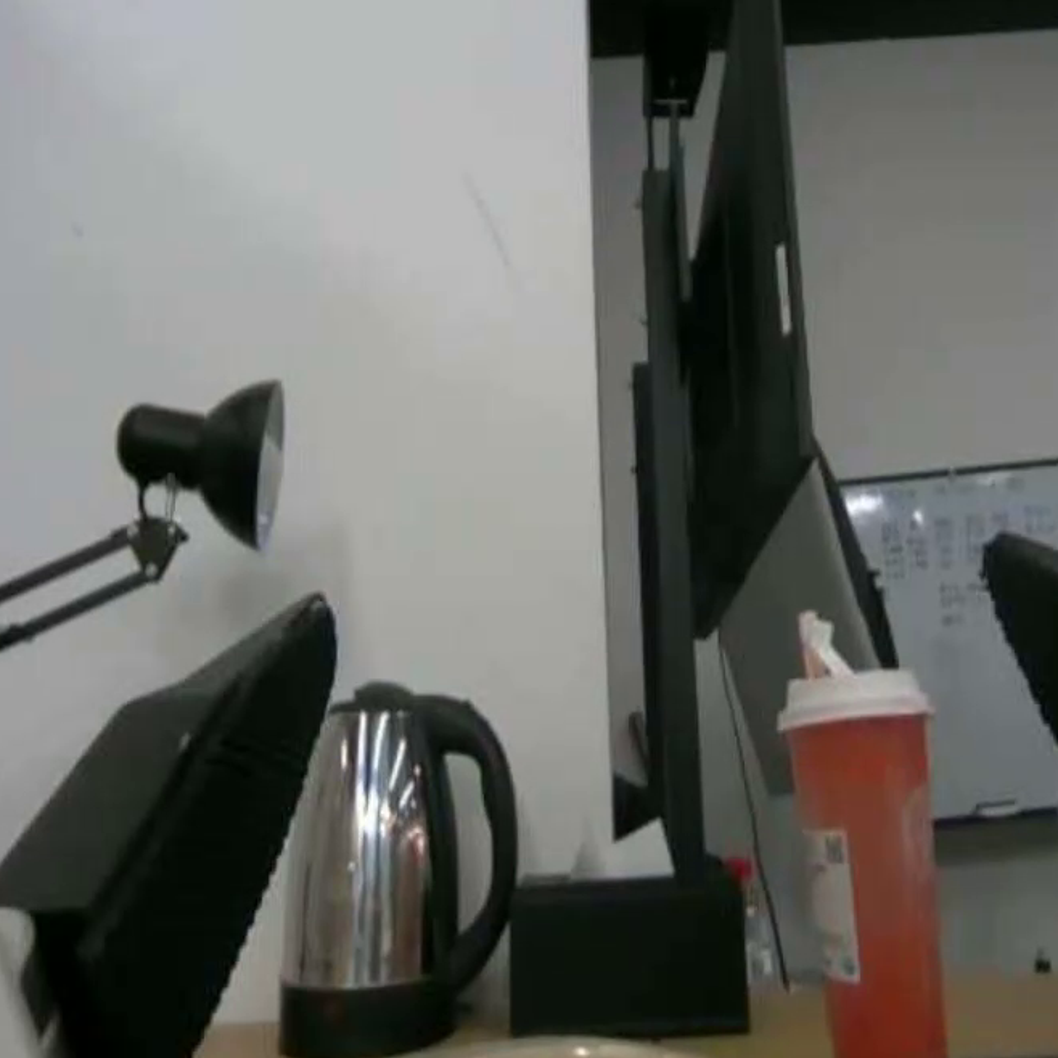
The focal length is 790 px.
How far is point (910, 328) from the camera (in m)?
2.93
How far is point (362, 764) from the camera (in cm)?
68.2
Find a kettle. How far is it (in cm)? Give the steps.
Position in the image: (378, 959)
Edges: (291, 867), (512, 884)
Size in pixels = √((512 - 291)² + (884 - 867)²) = 222 px
Actual size ≈ 19.2 cm
Depth = focal length · actual size / size in pixels = 790 · 19.2 / 222 = 68.3 cm
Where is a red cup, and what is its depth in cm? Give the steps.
Position in the image: (856, 730)
Edges: (809, 876), (932, 867)
Size in pixels = √((932 - 809)² + (876 - 867)²) = 123 px
Actual size ≈ 6.5 cm
Depth = focal length · actual size / size in pixels = 790 · 6.5 / 123 = 41.7 cm
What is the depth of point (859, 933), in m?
0.42
